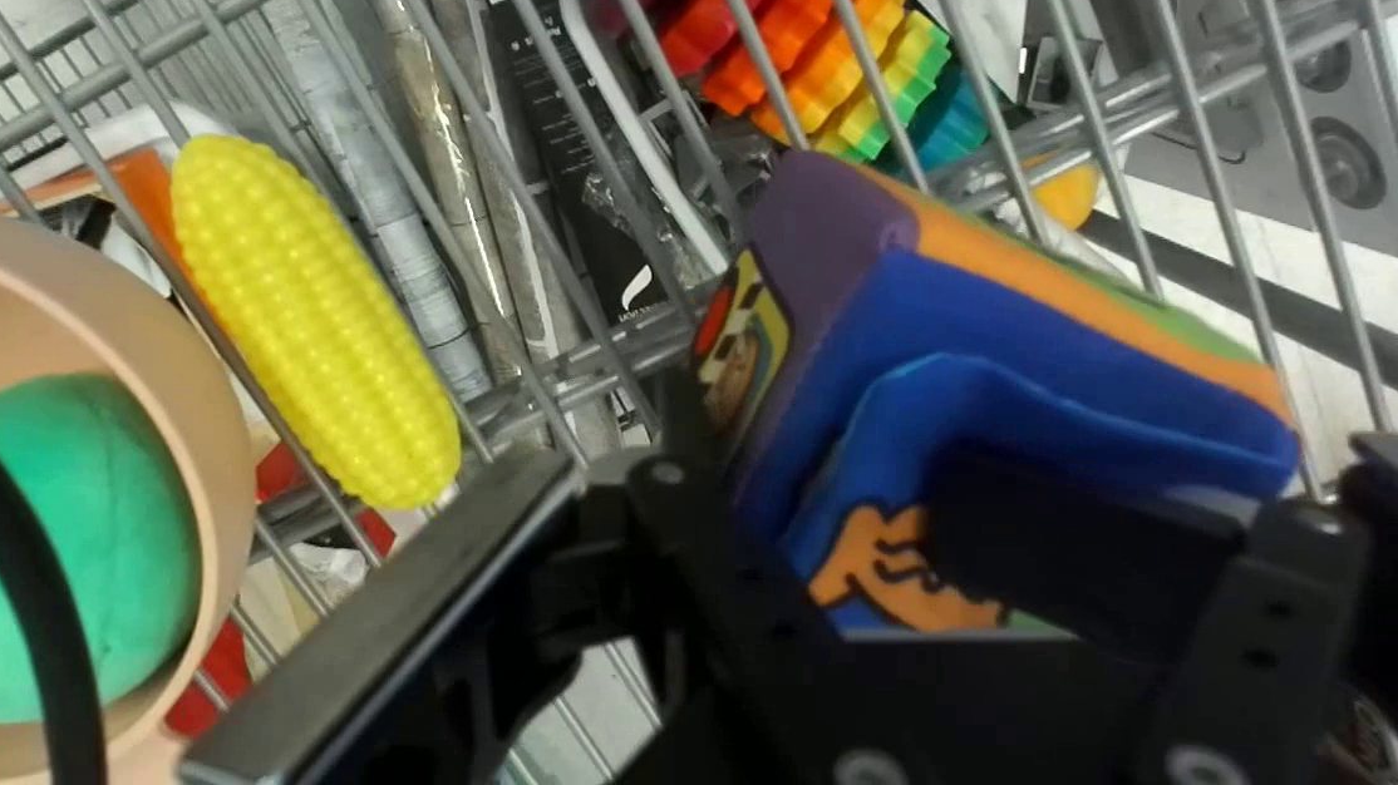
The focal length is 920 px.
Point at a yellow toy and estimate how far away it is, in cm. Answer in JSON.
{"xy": [310, 322], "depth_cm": 18.8}
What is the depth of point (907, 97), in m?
0.538
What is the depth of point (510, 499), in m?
0.116
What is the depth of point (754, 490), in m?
0.135
